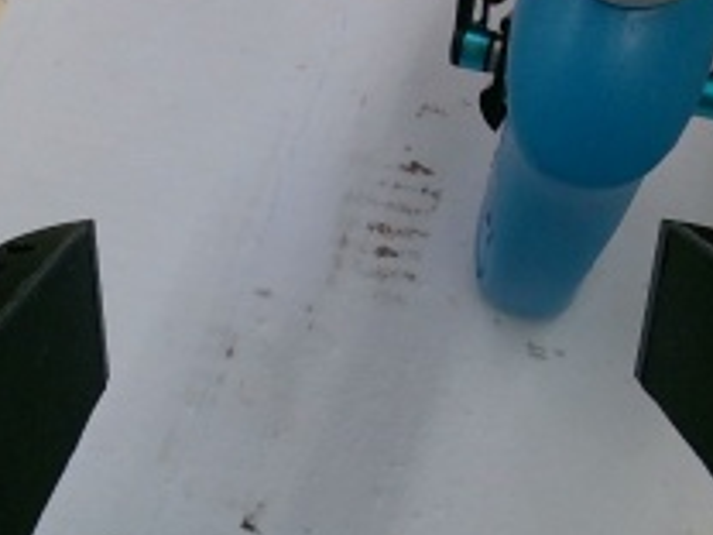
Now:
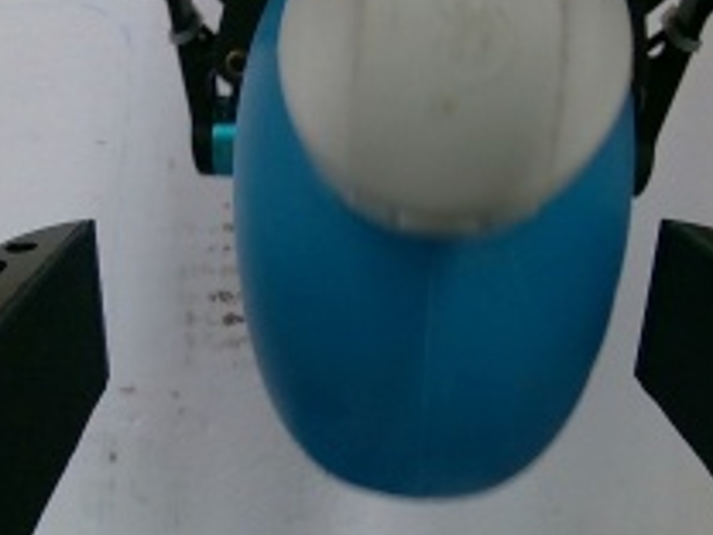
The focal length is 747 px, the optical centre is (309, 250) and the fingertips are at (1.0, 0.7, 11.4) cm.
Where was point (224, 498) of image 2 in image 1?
[329, 423]
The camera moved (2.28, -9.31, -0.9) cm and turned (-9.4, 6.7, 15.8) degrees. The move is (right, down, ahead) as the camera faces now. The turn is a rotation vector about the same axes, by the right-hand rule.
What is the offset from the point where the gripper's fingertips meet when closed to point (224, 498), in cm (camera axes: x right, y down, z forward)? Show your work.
In image 1: (329, 423)
Lens distortion: small
Without the rotation = (329, 423) rotated by (9.4, -6.7, -15.8) degrees = (272, 299)
Shift in y = 299 - 498 = -199 px
Pixels from centre = 299 - 250 = 49 px
Depth = (focal length × move down - pixels from centre × move ahead) / shift = (747 × (-9.31) - 49 × (-0.9)) / (-199) = (-6954.57 - (-44.1)) / (-199) = -6910.47 / (-199) = 34.7 cm
Right of the camera = (x - centre x) × depth / focal length = (224 - 309) × 34.7 / 747 = -3.9 cm
Down from the camera = (y - centre y) × depth / focal length = (498 - 250) × 34.7 / 747 = 11.5 cm
From the fingertips = (right, down, depth) - fingertips = (-3.9, 11.5, 34.7) - (1.0, 0.7, 11.4) = (-4.9, 10.8, 23.3) cm
Is that point where the fingertips would close? no
